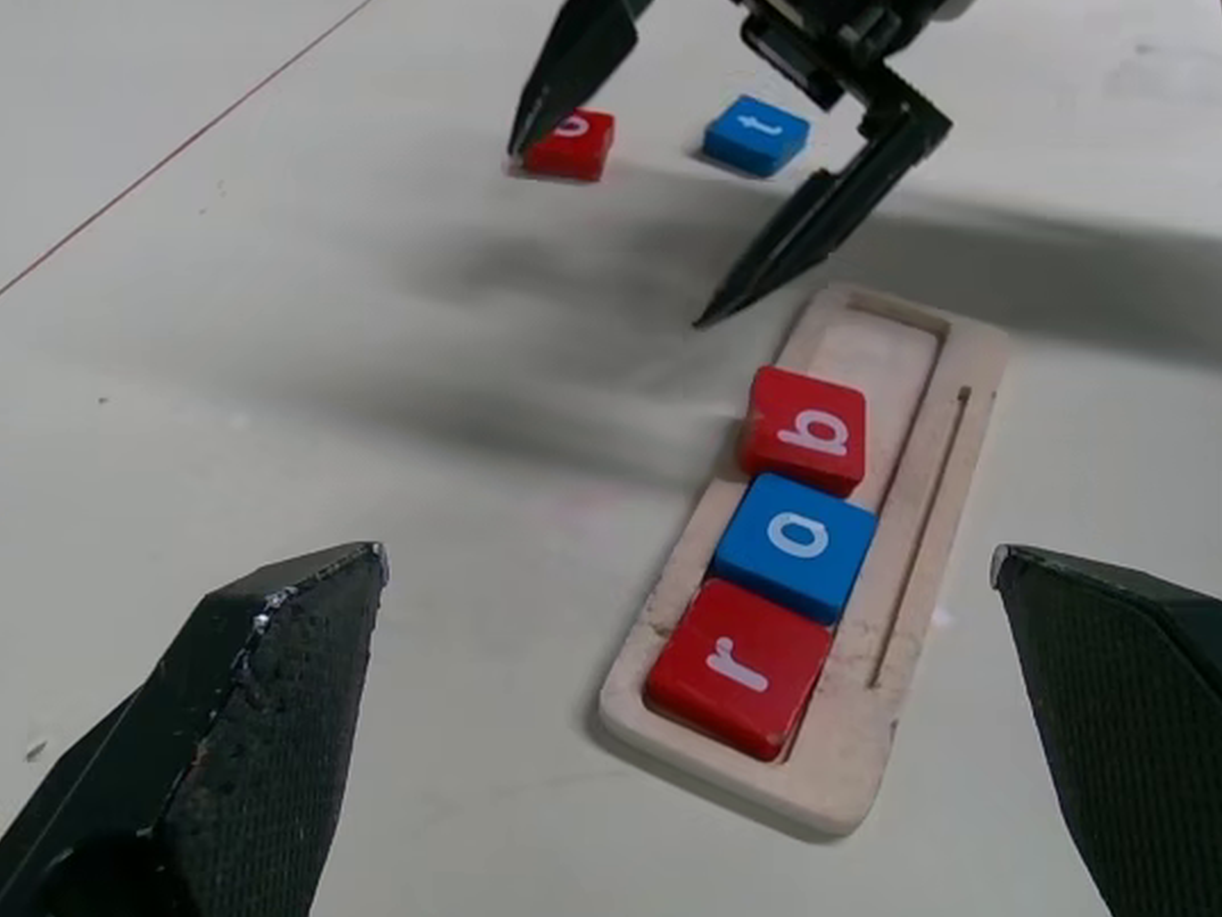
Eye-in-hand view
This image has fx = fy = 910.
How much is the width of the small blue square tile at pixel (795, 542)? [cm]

3.2 cm

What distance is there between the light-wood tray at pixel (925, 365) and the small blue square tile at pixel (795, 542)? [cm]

9.1 cm

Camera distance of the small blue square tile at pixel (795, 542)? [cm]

21.8 cm

